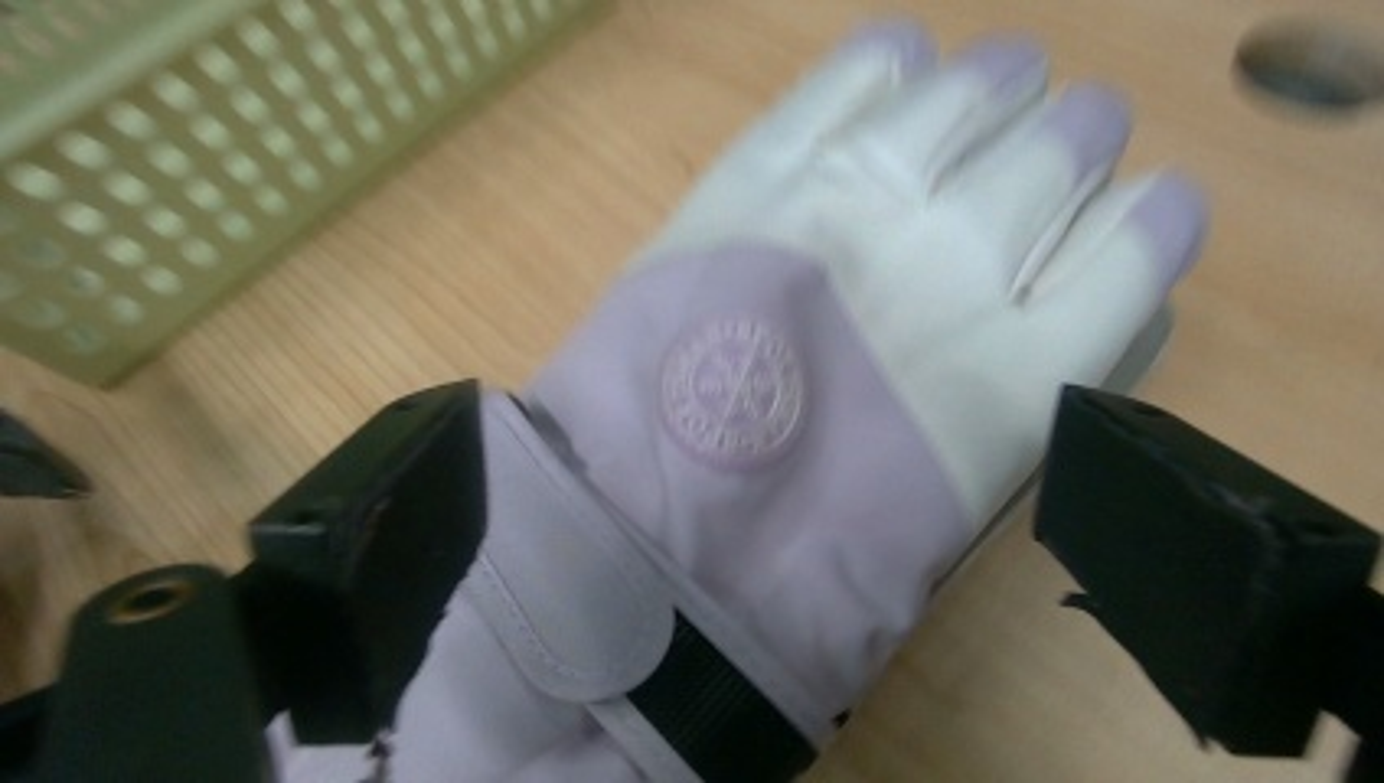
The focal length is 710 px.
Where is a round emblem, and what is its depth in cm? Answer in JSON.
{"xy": [732, 367], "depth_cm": 13.3}
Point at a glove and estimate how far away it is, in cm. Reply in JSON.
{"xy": [762, 451], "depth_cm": 13.0}
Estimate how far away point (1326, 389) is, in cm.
19.5
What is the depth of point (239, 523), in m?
0.216
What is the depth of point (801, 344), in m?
0.138
